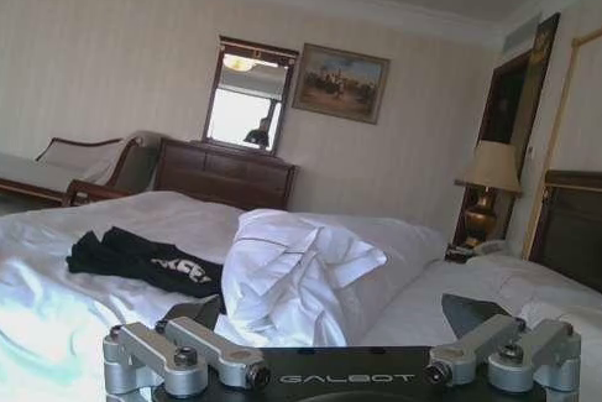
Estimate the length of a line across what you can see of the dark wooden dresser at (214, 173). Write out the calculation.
Actual span ≈ 109.7 cm
Edge pixels: (159, 162), (291, 189)
Span in pixels = √((291 - 159)² + (189 - 162)²) = 135 px
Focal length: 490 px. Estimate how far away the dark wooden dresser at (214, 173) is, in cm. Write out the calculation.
Distance = focal length · actual span / span in pixels = 490 · 109.7 / 135 = 398.2 cm
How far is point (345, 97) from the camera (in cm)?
430.5
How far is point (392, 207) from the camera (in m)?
4.361
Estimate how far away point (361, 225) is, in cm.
162.8
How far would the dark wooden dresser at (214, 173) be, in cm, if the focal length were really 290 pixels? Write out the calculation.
Distance = focal length · actual span / span in pixels = 290 · 109.7 / 135 = 235.7 cm
